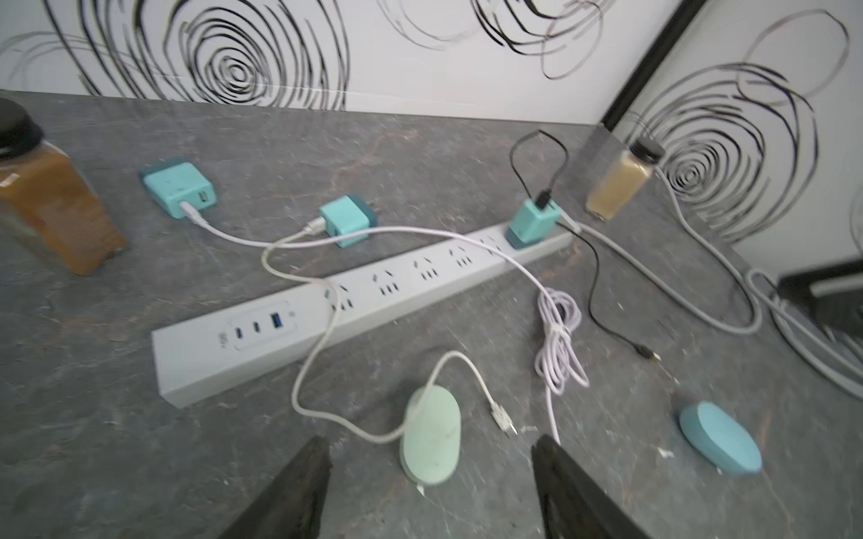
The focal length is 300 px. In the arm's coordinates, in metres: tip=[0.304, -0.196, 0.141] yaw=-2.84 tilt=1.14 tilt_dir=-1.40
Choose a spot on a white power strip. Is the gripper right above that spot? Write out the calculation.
White power strip: at (220, 349)
Where the gripper would land: (373, 485)
Gap right in the picture ~ -0.112 m
Gap up in the picture ~ 0.066 m
Picture right, in the arm's axes = (cos(yaw), sin(yaw)) = (cos(-2.84), sin(-2.84)) = (-0.955, -0.297)
Picture up, in the arm's axes = (-sin(yaw), cos(yaw)) = (0.297, -0.955)
Move = gap right * picture right + gap up * picture up = -0.112 * (-0.955, -0.297) + 0.066 * (0.297, -0.955) = (0.127, -0.030) m
Target = tip + move = (0.304, -0.196) + (0.127, -0.030) = (0.431, -0.226) m
Distance to move = sqrt(0.127**2 + (-0.030)**2) = 0.130 m
Lined up (within 0.02 m)? 0.130 >= 0.02, so no
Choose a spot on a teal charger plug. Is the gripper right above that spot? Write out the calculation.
Teal charger plug: at (531, 225)
Where the gripper would land: (373, 485)
Gap right in the picture ~ 0.125 m
Gap up in the picture ~ 0.198 m
Picture right, in the arm's axes = (cos(yaw), sin(yaw)) = (cos(-2.84), sin(-2.84)) = (-0.955, -0.297)
Picture up, in the arm's axes = (-sin(yaw), cos(yaw)) = (0.297, -0.955)
Move = gap right * picture right + gap up * picture up = 0.125 * (-0.955, -0.297) + 0.198 * (0.297, -0.955) = (-0.061, -0.226) m
Target = tip + move = (0.304, -0.196) + (-0.061, -0.226) = (0.243, -0.422) m
Distance to move = sqrt((-0.061)**2 + (-0.226)**2) = 0.234 m
Lined up (within 0.02 m)? 0.234 >= 0.02, so no
